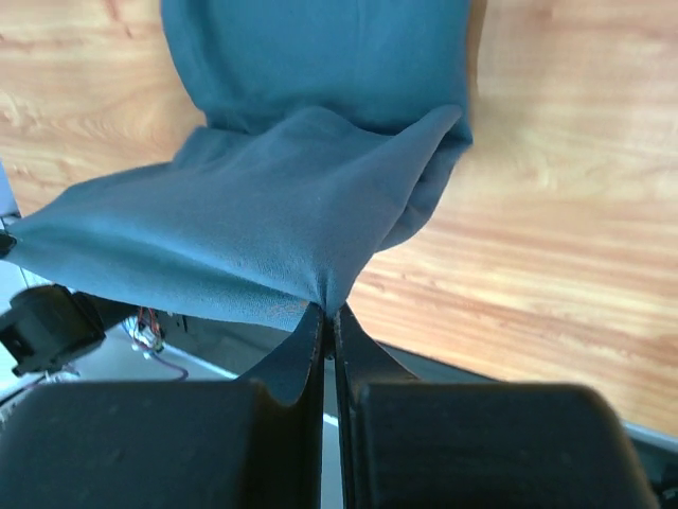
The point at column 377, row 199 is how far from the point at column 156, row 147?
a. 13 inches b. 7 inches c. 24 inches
a
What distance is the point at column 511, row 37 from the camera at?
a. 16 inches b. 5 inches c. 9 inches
c
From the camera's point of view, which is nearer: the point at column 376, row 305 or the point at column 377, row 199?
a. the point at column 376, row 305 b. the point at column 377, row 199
b
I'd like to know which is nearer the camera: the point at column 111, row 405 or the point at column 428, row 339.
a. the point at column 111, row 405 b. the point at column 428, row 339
a
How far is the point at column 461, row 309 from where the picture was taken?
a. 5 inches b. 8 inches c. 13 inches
c
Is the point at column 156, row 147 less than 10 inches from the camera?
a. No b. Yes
a
